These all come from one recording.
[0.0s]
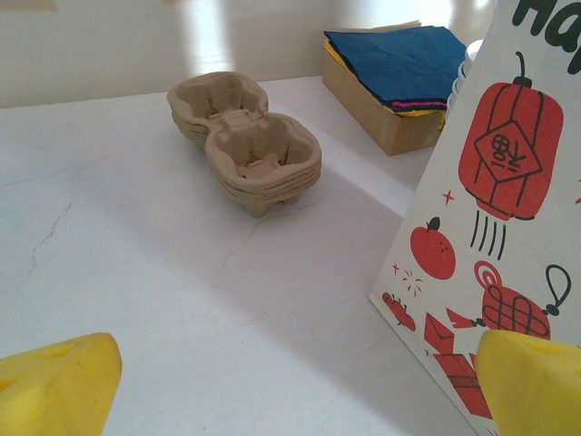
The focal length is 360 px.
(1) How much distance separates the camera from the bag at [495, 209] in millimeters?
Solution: 170 mm.
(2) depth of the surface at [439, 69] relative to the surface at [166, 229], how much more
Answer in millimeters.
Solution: 116 mm.
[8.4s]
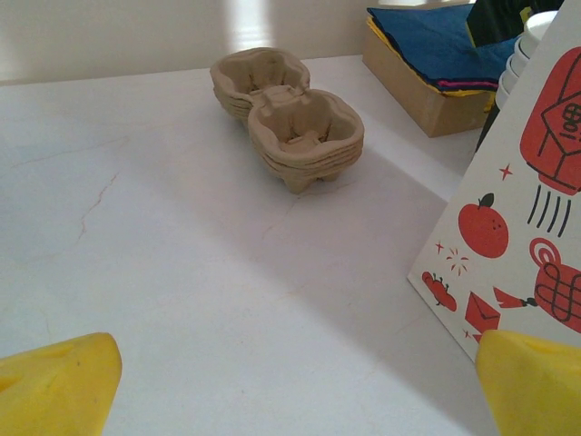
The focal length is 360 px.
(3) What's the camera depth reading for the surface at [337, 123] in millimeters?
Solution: 369 mm.
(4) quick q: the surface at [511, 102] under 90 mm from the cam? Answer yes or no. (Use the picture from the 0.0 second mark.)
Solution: No.
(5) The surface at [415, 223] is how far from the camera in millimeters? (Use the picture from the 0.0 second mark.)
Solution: 230 mm.
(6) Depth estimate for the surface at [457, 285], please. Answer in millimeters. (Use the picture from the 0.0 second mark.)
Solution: 211 mm.
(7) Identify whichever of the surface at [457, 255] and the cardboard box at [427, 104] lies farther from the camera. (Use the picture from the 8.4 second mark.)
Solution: The cardboard box at [427, 104].
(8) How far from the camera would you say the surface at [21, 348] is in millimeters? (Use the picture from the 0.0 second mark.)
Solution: 284 mm.
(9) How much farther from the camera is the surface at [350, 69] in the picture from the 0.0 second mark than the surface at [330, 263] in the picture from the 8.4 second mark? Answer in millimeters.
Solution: 145 mm.
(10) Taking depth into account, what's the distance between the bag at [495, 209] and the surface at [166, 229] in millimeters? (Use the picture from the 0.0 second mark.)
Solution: 303 mm.
